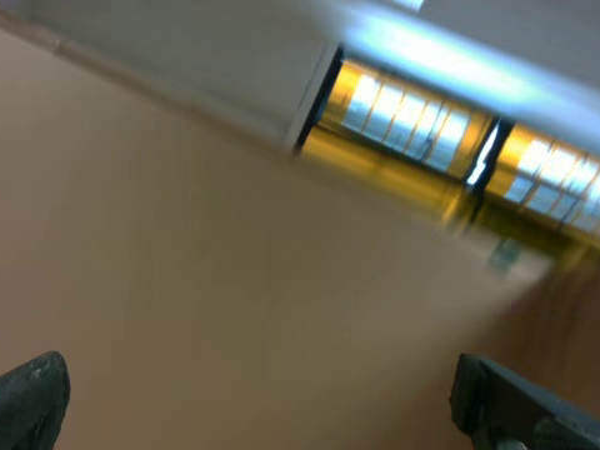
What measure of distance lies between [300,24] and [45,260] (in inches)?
88.96

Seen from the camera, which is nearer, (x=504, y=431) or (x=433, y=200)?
(x=504, y=431)

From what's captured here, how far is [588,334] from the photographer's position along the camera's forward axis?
76.1 centimetres

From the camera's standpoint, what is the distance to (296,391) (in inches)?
29.26

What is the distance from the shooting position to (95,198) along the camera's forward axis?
0.726 m

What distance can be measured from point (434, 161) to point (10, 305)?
2.455 metres

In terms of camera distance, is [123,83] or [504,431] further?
[123,83]

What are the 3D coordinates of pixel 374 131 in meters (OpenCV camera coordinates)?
(0.465, -0.590, 2.611)

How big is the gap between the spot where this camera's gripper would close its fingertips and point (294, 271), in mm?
680

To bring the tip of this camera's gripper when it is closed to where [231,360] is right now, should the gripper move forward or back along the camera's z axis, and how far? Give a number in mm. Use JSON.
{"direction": "forward", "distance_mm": 636}

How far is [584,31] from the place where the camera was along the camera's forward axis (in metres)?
2.178

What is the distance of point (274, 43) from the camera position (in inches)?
98.79

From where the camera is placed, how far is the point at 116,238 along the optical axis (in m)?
0.724

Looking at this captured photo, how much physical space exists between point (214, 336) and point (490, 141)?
2481mm

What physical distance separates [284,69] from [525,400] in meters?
2.629

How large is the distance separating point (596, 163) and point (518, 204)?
1.847 ft

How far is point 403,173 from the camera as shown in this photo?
2.656m

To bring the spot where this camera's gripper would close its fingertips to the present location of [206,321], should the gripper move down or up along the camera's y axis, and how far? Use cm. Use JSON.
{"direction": "down", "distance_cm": 14.3}

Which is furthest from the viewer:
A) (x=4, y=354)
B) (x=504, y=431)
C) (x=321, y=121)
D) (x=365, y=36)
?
(x=321, y=121)

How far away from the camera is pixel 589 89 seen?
2.166 m

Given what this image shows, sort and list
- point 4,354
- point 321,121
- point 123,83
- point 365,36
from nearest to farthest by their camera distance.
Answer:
point 4,354
point 123,83
point 365,36
point 321,121

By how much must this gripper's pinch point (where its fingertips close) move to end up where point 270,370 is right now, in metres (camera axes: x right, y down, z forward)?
(-0.047, 0.232, 0.646)

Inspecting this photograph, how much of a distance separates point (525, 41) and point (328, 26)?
1048 millimetres

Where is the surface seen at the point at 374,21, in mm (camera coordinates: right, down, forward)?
(399, -1102, 2225)

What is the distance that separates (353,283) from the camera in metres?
0.789

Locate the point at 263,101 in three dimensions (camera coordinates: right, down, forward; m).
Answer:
(-0.230, -0.756, 2.476)
